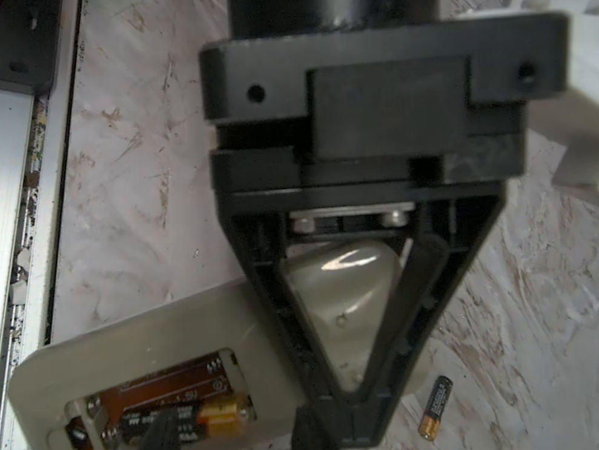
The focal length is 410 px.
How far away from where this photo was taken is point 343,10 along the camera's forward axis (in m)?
0.09

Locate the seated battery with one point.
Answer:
[130,431]

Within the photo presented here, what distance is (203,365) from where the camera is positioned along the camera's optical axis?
12.4 centimetres

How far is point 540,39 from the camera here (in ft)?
0.24

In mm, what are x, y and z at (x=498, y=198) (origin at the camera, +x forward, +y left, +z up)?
(97, -42, 6)

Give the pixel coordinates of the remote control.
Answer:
(106, 340)

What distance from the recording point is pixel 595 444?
40.6 centimetres

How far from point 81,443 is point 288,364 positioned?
2.78 inches

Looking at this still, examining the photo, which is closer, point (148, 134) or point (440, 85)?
point (440, 85)

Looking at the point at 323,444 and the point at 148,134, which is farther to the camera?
the point at 148,134

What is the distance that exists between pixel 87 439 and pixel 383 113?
127mm

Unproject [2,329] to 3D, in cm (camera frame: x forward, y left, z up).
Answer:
(18.7, 14.8, -4.9)

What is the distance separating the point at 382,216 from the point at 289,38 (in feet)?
0.15

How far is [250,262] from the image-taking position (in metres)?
0.10

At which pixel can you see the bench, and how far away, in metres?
[136,152], 0.248 metres

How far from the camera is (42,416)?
0.12 metres

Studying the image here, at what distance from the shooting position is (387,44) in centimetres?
7.0

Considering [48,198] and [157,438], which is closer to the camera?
[157,438]

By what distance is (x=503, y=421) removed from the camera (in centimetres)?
35.5

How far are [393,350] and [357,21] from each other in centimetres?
7.8
